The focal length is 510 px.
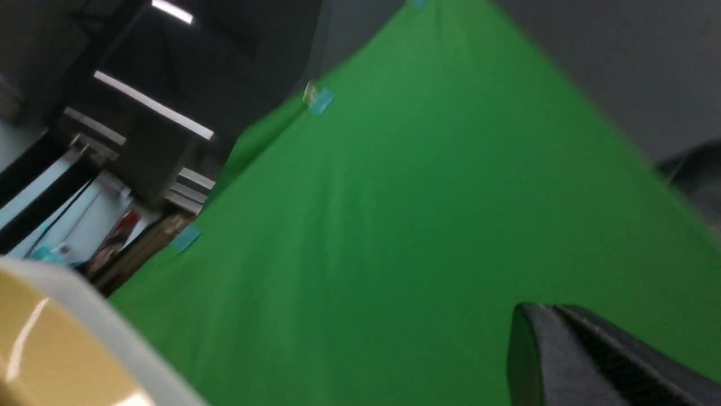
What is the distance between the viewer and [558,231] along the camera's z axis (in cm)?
73.5

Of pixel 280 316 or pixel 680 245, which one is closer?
pixel 280 316

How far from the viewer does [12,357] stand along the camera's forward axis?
0.379 meters

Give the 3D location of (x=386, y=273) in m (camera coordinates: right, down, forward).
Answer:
(0.030, 0.083, 0.654)

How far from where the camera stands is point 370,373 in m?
0.636

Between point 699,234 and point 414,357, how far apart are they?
1.656 ft

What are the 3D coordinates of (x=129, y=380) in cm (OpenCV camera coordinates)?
(-19.2, 14.2, 42.3)

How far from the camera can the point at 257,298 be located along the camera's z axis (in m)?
0.607

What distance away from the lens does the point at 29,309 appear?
398 millimetres

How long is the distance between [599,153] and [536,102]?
0.416 feet

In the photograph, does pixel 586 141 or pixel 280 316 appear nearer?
pixel 280 316

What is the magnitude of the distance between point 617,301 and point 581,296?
5.7 cm

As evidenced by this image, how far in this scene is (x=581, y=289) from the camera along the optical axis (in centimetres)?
72.3

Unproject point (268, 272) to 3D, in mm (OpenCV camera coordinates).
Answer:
(-114, 76, 613)

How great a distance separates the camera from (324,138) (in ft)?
2.164

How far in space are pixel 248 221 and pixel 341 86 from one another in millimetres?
226

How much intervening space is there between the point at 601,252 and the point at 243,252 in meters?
0.508

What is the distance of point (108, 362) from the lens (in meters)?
0.429

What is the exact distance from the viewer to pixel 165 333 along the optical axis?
58.7 cm

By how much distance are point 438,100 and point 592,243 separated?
307 millimetres
